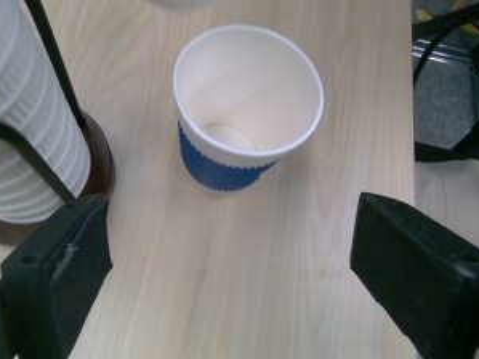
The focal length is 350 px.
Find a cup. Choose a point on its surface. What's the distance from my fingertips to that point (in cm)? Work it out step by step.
Where the fingertips would meet: at (227, 215), depth ≈ 11.4 cm
Cup: at (247, 84), depth ≈ 22.5 cm
Ahead = object depth − fingertip depth = 22.5 − 11.4 = 11.1 cm
Right of the fingertips ≈ 2.3 cm
Down from the fingertips ≈ -7.7 cm
Distance = √(ahead² + right² + down²) = √(11.1² + 2.3² + (-7.7)²) = 13.7 cm
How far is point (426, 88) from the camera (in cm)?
112.5
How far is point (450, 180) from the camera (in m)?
0.365
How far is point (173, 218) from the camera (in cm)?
24.2
